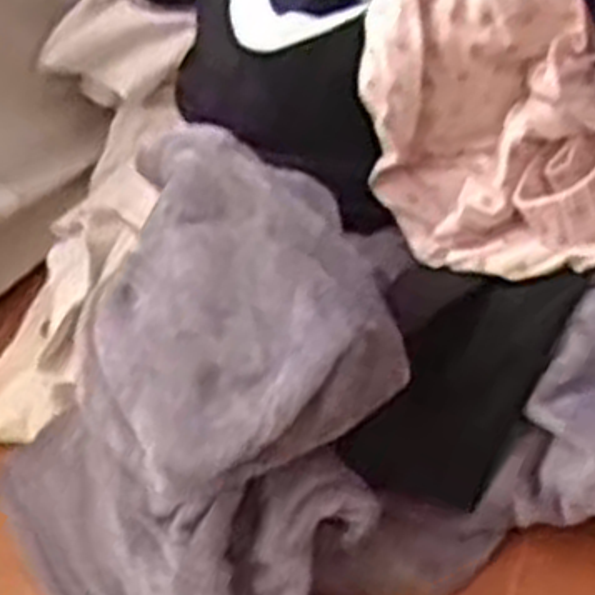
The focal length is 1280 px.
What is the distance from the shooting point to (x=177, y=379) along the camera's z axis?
69.0 cm

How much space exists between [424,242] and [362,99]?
0.098m

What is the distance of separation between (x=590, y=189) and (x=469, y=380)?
14.9cm

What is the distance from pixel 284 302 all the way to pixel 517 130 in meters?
0.180

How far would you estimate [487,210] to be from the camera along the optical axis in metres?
0.766

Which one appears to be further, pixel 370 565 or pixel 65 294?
pixel 65 294

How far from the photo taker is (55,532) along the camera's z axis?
2.709 ft

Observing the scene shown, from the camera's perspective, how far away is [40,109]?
3.439 ft

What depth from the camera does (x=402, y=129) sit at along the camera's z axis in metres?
0.770

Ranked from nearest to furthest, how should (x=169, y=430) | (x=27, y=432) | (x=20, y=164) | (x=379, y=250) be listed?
(x=169, y=430) → (x=379, y=250) → (x=27, y=432) → (x=20, y=164)

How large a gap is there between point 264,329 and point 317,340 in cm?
3.3

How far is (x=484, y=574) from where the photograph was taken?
0.768 m

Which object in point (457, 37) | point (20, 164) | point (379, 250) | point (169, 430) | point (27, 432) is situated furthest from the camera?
point (20, 164)

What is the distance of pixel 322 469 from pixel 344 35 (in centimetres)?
27.2

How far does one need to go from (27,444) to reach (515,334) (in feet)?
1.158

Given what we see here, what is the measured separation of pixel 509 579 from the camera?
0.764 metres

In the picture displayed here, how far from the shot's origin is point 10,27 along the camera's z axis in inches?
40.85

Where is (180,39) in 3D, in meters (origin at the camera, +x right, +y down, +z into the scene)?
(-0.092, -0.205, 1.022)

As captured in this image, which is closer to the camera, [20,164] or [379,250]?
[379,250]

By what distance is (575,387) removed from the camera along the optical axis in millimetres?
735

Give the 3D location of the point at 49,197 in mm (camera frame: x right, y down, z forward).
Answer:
(-199, -82, 1062)

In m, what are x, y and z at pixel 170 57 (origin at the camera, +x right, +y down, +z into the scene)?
(-0.099, -0.190, 1.024)

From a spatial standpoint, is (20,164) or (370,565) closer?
(370,565)
